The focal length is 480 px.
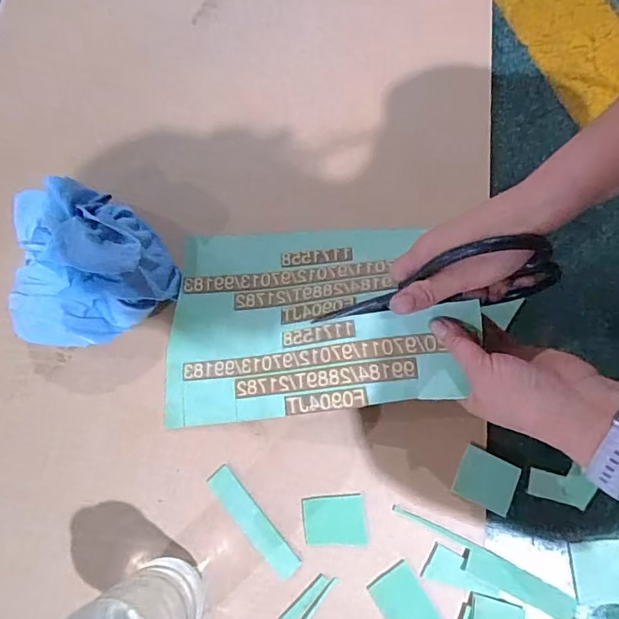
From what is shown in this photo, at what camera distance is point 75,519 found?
0.409 metres

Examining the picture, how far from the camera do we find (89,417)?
0.430 m

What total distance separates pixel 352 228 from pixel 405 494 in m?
0.243

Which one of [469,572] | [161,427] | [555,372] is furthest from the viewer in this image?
[161,427]

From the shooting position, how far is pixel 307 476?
409 millimetres

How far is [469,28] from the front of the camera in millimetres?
517

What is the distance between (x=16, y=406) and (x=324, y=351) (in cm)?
27.9

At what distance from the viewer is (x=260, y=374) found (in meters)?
0.418

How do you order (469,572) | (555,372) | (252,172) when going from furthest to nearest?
(252,172) > (469,572) > (555,372)

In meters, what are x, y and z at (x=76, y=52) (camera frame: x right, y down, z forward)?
(-0.246, -0.271, 0.508)

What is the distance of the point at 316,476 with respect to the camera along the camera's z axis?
16.10 inches

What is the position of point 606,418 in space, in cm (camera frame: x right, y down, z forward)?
(17.4, 6.4, 28.0)

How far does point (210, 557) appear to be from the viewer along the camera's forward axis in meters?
0.397

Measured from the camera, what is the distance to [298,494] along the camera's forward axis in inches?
15.95

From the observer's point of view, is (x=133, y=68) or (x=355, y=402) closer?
(x=355, y=402)

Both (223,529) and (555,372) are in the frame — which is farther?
(223,529)

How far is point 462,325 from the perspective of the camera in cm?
35.5

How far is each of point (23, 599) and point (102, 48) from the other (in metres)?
0.524

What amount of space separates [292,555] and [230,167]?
355 millimetres

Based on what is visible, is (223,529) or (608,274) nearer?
(223,529)

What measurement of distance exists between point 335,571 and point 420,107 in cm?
44.0

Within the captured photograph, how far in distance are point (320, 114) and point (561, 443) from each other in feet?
1.227

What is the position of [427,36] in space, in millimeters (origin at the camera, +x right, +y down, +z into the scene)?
(128, -296, 515)
